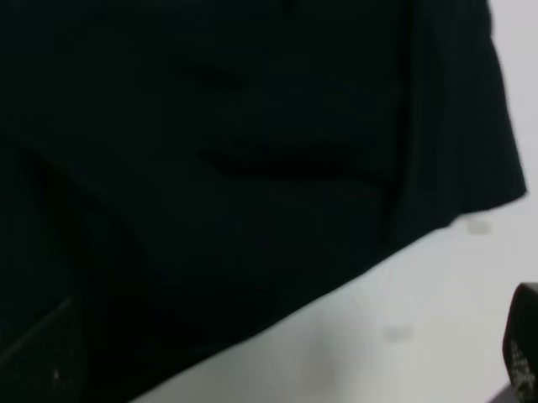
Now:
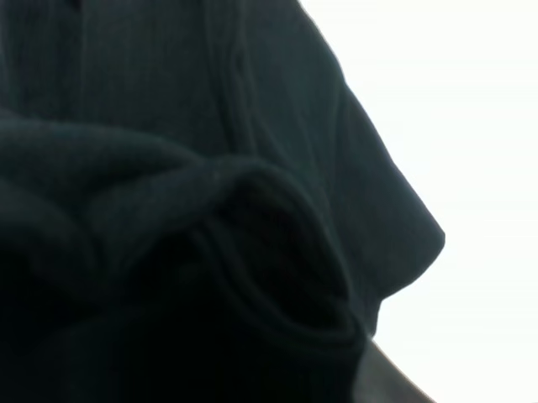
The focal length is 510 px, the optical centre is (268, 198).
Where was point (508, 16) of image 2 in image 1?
out of view
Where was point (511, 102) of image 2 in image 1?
out of view
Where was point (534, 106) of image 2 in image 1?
out of view
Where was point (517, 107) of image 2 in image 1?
out of view
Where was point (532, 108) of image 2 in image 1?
out of view
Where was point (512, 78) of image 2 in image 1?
out of view
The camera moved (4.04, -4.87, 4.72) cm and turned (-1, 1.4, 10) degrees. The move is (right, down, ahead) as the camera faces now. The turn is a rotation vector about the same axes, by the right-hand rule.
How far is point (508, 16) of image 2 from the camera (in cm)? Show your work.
In image 1: out of view, so can't triangulate
Depth ≈ 45.4 cm
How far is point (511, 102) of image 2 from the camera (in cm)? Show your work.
In image 1: out of view, so can't triangulate
Depth ≈ 42.7 cm
